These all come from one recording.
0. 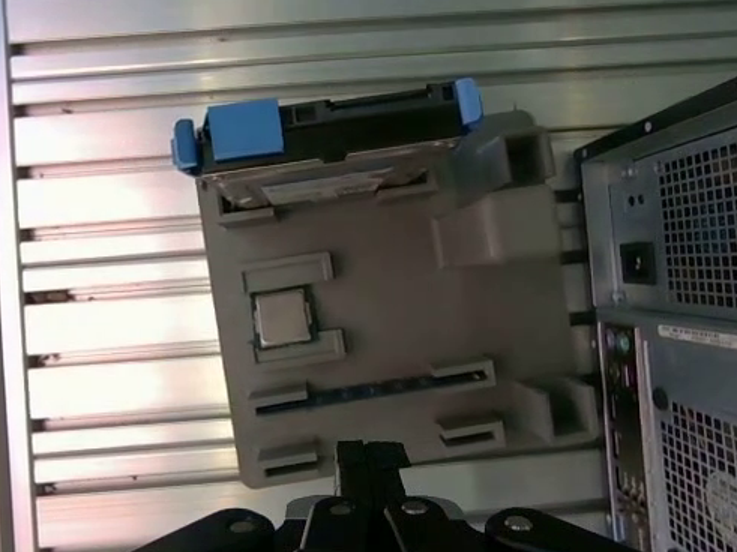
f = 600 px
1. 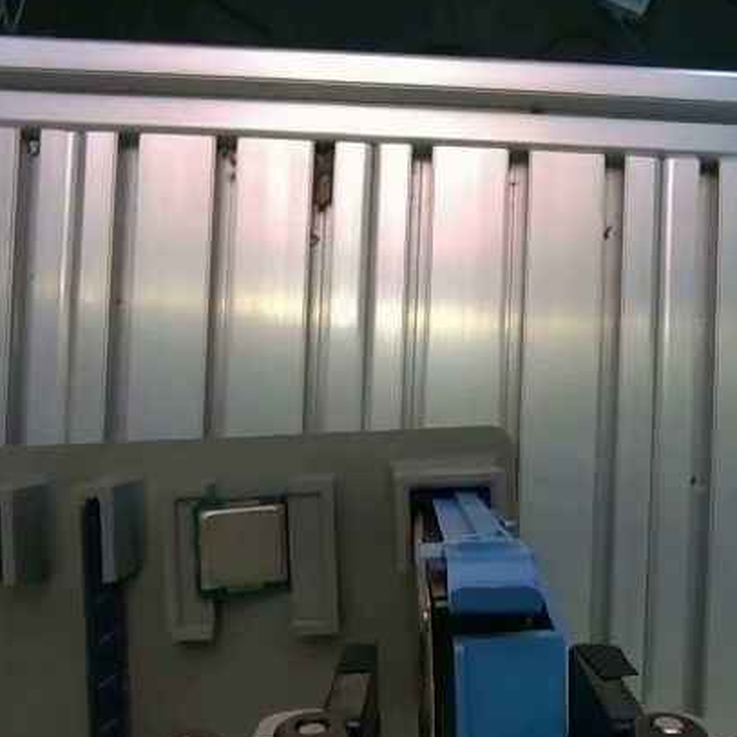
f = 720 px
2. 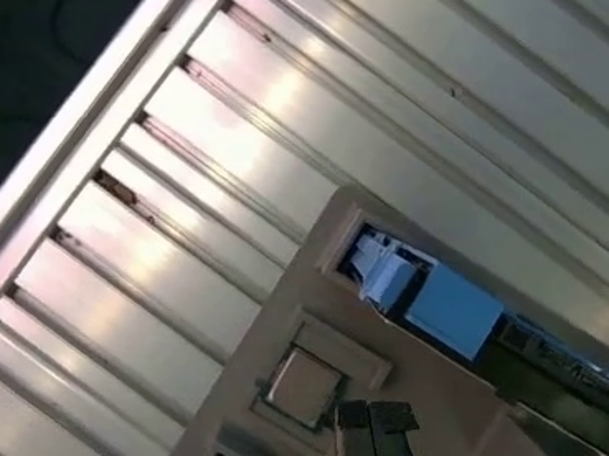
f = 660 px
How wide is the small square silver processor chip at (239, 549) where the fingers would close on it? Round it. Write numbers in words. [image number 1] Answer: Three centimetres
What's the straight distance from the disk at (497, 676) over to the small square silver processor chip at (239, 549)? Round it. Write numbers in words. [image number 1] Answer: Sixteen centimetres
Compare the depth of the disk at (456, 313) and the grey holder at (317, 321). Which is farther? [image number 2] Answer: The grey holder
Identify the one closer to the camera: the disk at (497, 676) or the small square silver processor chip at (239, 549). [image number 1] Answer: The disk
